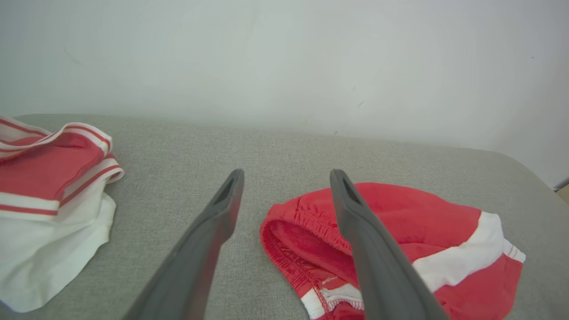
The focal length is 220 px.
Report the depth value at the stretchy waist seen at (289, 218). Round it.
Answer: It's roughly 18 cm from the lens.
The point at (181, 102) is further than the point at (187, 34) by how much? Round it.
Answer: Roughly 8 cm farther from the camera.
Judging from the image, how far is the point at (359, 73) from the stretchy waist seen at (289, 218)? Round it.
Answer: approx 38 cm
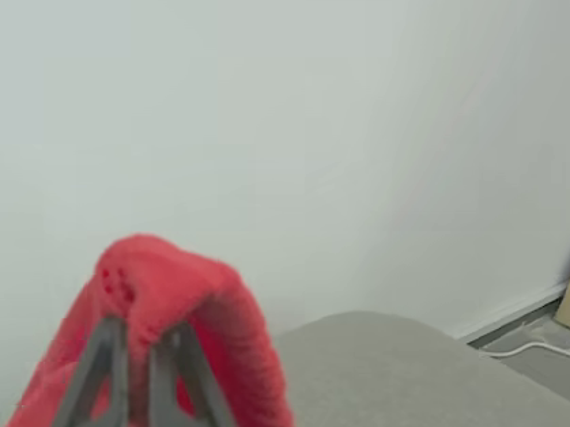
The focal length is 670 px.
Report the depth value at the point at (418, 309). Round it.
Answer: It's roughly 98 cm from the lens.
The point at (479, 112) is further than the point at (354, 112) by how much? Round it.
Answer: Roughly 18 cm farther from the camera.
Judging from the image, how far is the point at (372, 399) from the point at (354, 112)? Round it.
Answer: approx 31 cm
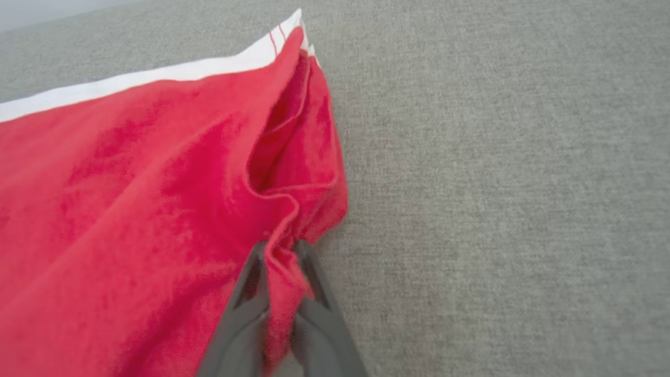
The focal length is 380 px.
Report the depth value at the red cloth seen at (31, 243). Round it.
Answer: It's roughly 12 cm from the lens.
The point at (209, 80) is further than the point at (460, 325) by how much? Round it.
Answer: Roughly 5 cm farther from the camera.
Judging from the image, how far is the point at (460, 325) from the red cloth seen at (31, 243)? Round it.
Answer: approx 15 cm
